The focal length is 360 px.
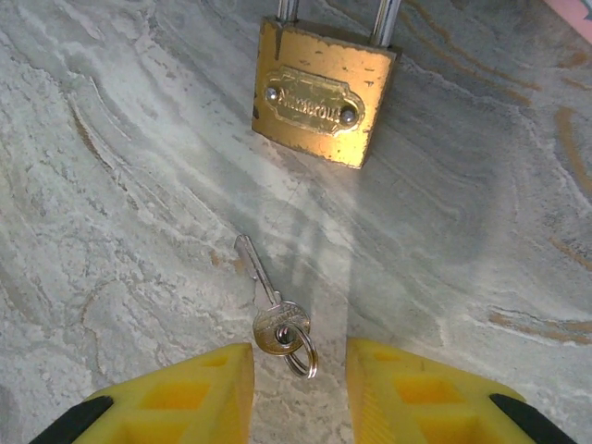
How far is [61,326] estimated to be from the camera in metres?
0.12

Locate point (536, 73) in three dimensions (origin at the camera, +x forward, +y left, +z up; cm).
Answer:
(8.2, -5.5, 3.4)

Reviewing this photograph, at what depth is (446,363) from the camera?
9.0 centimetres

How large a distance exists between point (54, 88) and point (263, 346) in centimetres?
10.4

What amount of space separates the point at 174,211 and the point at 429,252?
0.07 metres

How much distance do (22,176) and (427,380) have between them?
0.442ft

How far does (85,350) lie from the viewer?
116mm

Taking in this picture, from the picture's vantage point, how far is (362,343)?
87 mm

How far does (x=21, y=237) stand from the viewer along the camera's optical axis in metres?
0.12

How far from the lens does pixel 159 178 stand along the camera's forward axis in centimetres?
10.6

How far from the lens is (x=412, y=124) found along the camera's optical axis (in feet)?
0.29

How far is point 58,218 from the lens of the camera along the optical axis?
4.57 inches

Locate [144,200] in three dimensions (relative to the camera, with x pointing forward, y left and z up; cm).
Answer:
(10.8, 4.6, 0.7)

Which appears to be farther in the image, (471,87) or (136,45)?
(136,45)

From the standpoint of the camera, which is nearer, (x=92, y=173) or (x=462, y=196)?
(x=462, y=196)

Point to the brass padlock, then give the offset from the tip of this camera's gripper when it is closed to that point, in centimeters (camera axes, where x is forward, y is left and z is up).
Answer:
[324, 103], offset (-1.7, -0.5, 6.1)

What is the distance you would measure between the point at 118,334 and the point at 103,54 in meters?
0.09

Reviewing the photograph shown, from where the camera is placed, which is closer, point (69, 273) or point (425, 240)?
point (425, 240)

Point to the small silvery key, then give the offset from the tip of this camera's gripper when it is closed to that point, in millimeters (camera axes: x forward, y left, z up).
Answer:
(269, 301), offset (7, 9, 14)
